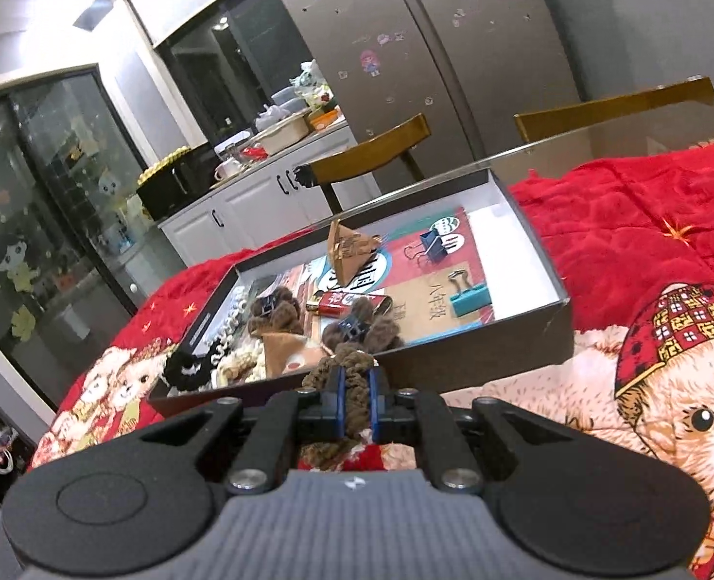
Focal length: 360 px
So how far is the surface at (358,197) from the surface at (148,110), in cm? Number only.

161.0

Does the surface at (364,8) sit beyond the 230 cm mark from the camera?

no

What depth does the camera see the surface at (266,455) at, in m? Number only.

0.065

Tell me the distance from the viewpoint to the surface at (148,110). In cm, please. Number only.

194.2

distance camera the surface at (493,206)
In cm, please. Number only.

31.7

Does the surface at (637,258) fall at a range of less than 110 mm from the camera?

no

